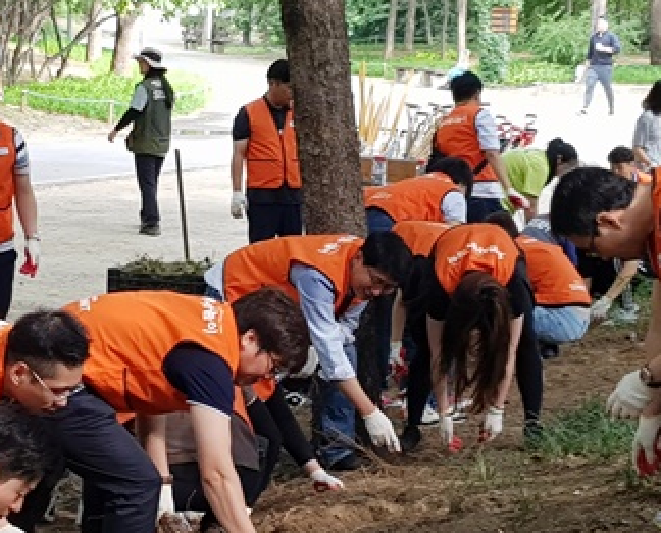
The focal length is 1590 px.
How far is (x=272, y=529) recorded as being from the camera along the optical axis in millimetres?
6275

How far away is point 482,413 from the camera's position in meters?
7.54

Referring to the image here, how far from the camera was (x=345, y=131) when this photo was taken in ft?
26.2

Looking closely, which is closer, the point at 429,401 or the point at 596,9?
the point at 429,401

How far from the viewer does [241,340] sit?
508 cm

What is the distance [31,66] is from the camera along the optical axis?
34215mm

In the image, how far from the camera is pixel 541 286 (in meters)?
8.48

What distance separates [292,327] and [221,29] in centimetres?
7111

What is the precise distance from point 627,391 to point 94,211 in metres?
12.3

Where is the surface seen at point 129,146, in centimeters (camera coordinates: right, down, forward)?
(-196, -117, 1545)

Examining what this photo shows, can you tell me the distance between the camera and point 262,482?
621cm

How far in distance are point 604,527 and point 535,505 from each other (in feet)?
1.63

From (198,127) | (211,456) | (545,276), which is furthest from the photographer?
(198,127)

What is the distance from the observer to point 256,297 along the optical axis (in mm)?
5195

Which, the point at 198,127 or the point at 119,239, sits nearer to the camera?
the point at 119,239

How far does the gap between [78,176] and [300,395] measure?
12.0 meters

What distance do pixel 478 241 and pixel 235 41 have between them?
7317 centimetres

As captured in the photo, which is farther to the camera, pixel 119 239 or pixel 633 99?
pixel 633 99

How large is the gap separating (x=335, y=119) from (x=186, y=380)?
320 cm

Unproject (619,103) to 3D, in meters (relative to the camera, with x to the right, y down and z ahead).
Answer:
(6.37, -3.60, 35.72)

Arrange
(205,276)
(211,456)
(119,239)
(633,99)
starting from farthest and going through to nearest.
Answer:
(633,99), (119,239), (205,276), (211,456)

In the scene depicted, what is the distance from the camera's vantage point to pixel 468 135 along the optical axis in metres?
10.6

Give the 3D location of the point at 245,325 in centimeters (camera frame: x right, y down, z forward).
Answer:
(-27, 19, 509)
